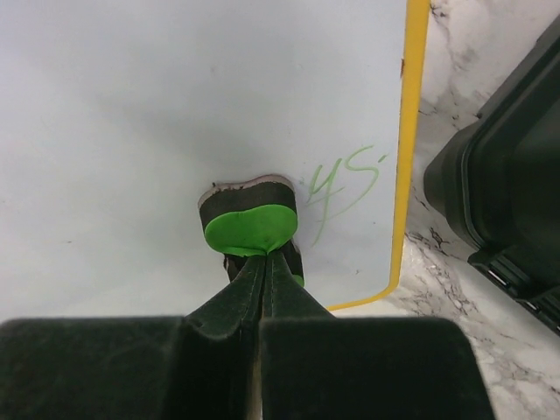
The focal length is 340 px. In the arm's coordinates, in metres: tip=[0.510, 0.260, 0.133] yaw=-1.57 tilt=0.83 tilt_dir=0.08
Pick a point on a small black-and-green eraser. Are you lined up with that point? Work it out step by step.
Small black-and-green eraser: at (249, 218)
Going straight down, the gripper lands at: (287, 230)
Error right in the image: about -0.005 m
Error up in the image: about 0.018 m
Image right, in the arm's axes = (cos(yaw), sin(yaw)) = (cos(-1.57), sin(-1.57)) = (0.001, -1.000)
Image up, in the arm's axes = (-sin(yaw), cos(yaw)) = (1.000, 0.001)
Move = error right * image right + error up * image up = -0.005 * (0.001, -1.000) + 0.018 * (1.000, 0.001) = (0.018, 0.005) m
New position = tip + move = (0.510, 0.260) + (0.018, 0.005) = (0.528, 0.265) m
Length of the move = sqrt(0.018^2 + 0.005^2) = 0.019 m
Lined up (within 0.02 m)? 0.019 < 0.02, so yes
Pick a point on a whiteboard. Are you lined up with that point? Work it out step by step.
Whiteboard: at (136, 104)
Going straight down, the gripper lands at: (287, 230)
Error right in the image: about -0.038 m
Error up in the image: about 0.057 m
Image right, in the arm's axes = (cos(yaw), sin(yaw)) = (cos(-1.57), sin(-1.57)) = (0.001, -1.000)
Image up, in the arm's axes = (-sin(yaw), cos(yaw)) = (1.000, 0.001)
Move = error right * image right + error up * image up = -0.038 * (0.001, -1.000) + 0.057 * (1.000, 0.001) = (0.057, 0.038) m
New position = tip + move = (0.510, 0.260) + (0.057, 0.038) = (0.567, 0.298) m
Length of the move = sqrt(0.057^2 + 0.038^2) = 0.069 m
Lined up (within 0.02 m)? 0.069 >= 0.02, so no
